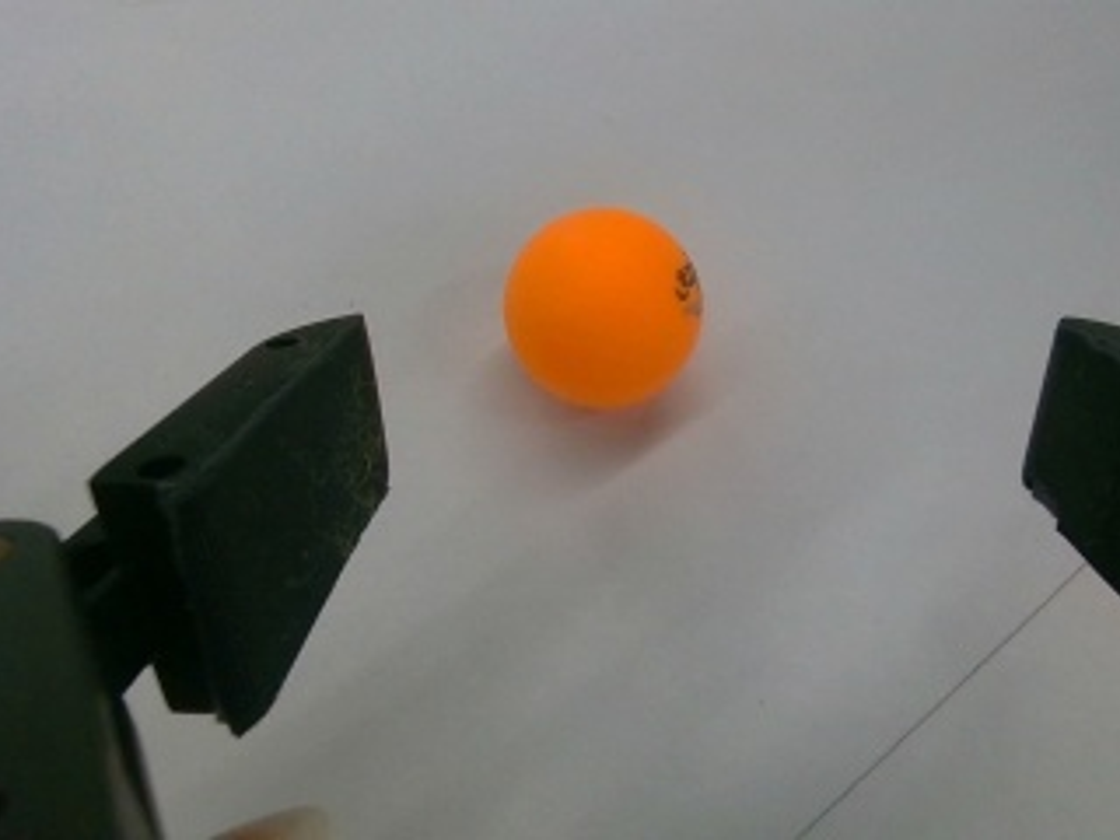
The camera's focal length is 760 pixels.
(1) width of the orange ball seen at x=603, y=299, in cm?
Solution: 3.6
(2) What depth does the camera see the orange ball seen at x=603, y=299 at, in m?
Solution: 0.138
